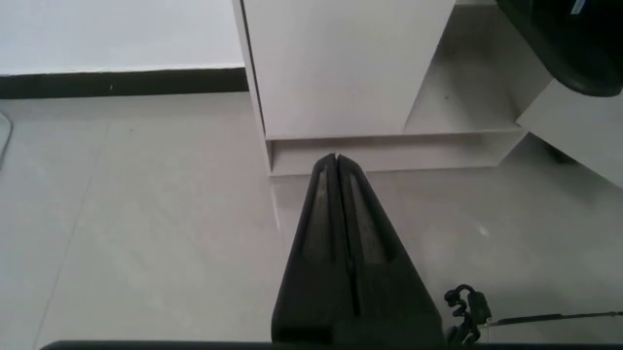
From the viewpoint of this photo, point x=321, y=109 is 16.4in away.
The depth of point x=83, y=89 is 24.5in.
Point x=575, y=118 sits 16.2in from the camera.
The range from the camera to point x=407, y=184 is 22.3in.
